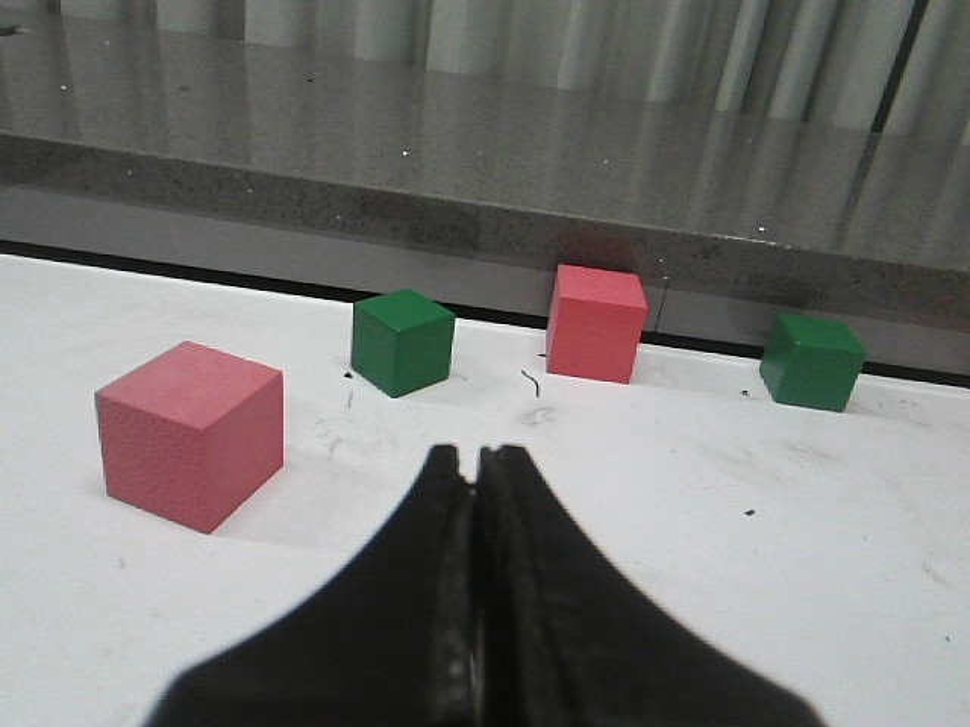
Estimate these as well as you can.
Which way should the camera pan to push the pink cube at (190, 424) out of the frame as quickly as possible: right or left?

right

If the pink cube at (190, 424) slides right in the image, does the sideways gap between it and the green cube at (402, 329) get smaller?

yes

